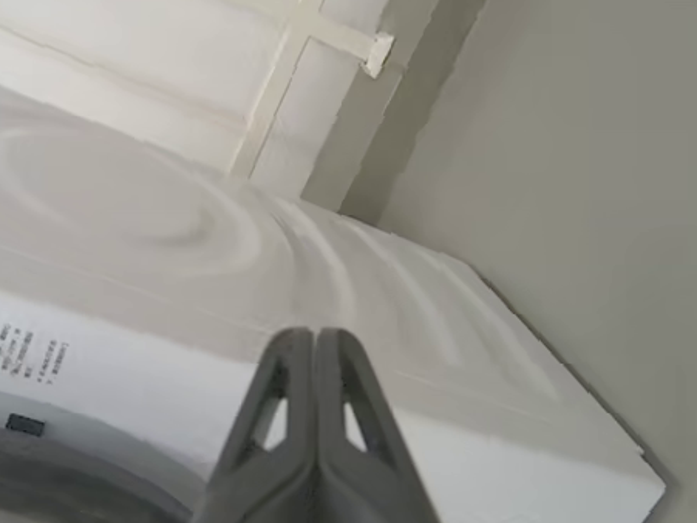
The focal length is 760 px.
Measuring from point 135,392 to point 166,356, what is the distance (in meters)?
0.028

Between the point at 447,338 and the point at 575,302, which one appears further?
the point at 575,302

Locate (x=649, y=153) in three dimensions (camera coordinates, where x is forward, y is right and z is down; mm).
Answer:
(707, 269, -97)

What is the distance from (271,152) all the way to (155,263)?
31.88 inches

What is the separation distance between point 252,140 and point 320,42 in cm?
18.8

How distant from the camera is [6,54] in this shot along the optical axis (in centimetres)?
110.8

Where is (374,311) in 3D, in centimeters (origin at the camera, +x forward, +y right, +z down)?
(58.5, 2.0, 3.7)

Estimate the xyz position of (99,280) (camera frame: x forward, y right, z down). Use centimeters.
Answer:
(44.5, -14.6, 1.1)

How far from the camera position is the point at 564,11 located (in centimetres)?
91.0

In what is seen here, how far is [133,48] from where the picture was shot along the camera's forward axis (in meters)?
1.173

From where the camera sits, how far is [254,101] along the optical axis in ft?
4.049

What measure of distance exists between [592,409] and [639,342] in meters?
0.093

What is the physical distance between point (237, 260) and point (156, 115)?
717 mm

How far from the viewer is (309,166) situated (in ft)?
4.344

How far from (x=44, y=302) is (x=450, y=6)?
87.3 centimetres

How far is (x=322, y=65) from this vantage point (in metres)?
1.260

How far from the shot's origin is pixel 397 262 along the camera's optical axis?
724mm

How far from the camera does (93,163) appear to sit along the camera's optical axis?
1.976ft

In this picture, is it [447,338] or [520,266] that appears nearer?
[447,338]

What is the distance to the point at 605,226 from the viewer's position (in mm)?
736
